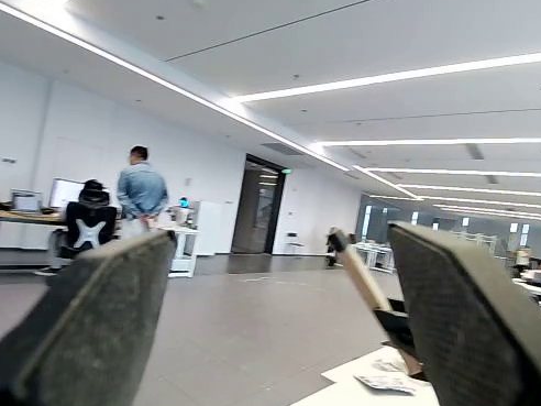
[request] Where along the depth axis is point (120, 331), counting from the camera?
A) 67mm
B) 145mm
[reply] A
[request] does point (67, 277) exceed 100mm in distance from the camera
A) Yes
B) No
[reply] B
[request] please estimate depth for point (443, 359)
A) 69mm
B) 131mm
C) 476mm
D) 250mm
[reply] A
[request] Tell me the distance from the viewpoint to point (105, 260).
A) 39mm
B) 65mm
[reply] B
